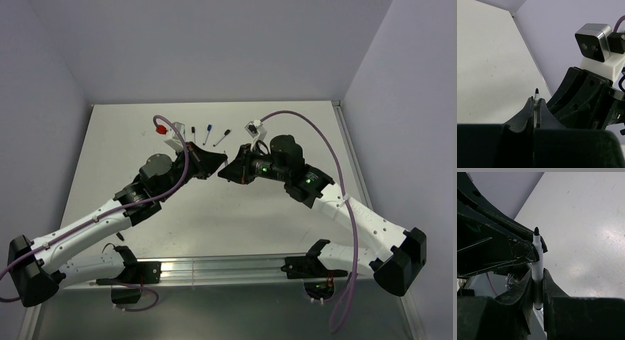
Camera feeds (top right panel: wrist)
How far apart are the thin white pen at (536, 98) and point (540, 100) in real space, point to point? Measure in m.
About 0.007 m.
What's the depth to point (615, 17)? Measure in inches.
It's roughly 22.7 in from the lens.
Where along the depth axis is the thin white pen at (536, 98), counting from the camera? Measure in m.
The camera is 0.140 m from the thin white pen at (536, 98).
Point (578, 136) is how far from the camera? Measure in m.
The depth is 0.034 m.
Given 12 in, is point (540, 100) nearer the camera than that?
yes
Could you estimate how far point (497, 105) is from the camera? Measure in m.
The depth is 0.477 m.
